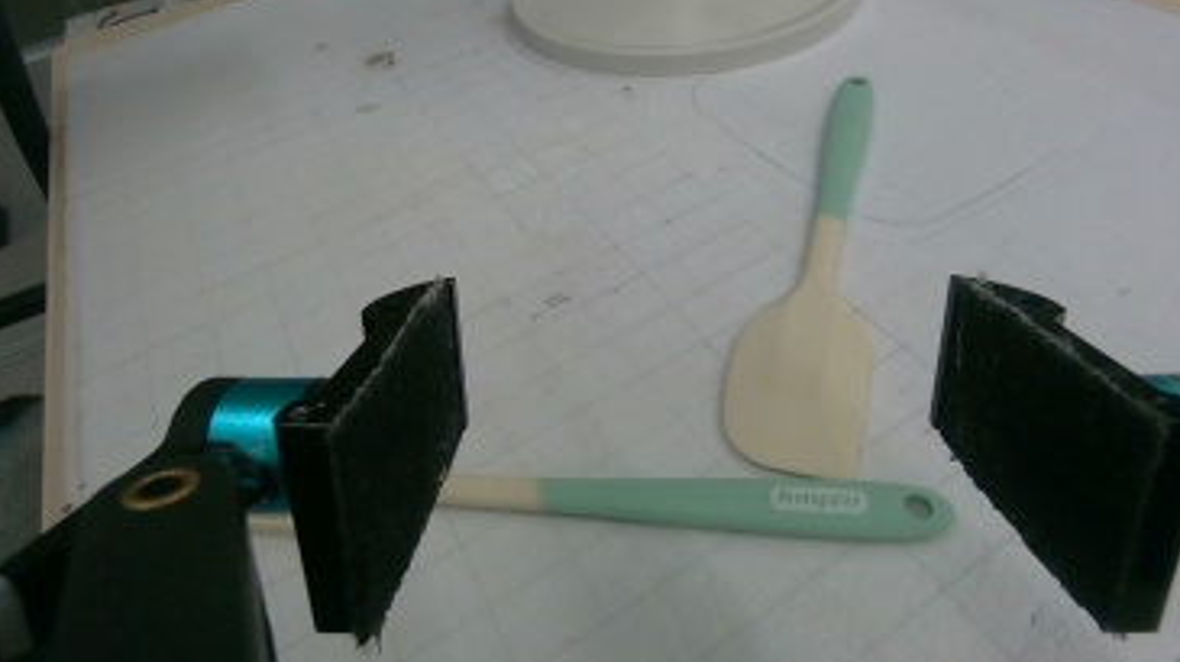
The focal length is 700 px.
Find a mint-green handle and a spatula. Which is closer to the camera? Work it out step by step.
Mint-green handle: pixel (780, 508), depth ~ 17.6 cm
Spatula: pixel (796, 395), depth ~ 20.6 cm
Comparison: 17.6 < 20.6
Closer to the camera: mint-green handle
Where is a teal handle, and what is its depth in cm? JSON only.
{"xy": [851, 101], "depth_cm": 30.6}
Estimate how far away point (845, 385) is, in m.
0.207
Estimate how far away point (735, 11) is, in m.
0.370
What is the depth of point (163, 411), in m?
0.232
